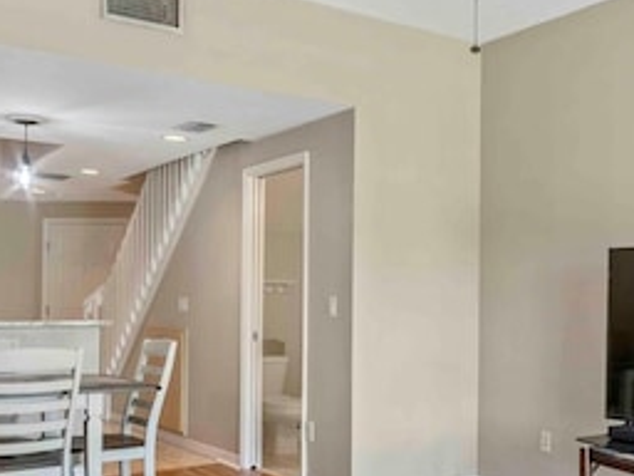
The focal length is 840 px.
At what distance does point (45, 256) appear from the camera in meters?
10.0

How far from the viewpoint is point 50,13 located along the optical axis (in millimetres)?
4016

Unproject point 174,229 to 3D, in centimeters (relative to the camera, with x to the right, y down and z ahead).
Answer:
(-111, -5, 717)

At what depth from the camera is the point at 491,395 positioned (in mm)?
4997

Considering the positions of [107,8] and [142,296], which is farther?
[142,296]

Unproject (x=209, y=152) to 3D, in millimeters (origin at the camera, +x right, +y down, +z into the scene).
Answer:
(-770, -624, 6654)

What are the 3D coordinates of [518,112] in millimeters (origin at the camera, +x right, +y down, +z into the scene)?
(1208, -743, 4975)

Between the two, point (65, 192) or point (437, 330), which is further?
point (65, 192)

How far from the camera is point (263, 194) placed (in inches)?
238

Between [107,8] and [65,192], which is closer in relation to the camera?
[107,8]

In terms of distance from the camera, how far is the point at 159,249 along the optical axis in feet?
24.3

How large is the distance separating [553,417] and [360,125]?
1982mm

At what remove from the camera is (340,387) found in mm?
4894

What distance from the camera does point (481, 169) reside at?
523 cm

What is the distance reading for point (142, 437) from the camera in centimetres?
498

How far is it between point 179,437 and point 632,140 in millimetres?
4432

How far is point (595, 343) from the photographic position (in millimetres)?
4300

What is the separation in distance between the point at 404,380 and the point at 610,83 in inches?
80.2

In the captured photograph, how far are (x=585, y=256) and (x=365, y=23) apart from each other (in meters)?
1.80

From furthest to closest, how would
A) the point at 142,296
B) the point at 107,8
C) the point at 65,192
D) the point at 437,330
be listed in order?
1. the point at 65,192
2. the point at 142,296
3. the point at 437,330
4. the point at 107,8

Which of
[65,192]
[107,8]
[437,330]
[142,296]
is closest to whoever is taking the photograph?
[107,8]

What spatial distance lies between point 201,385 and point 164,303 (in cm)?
106

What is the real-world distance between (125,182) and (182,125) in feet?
10.6
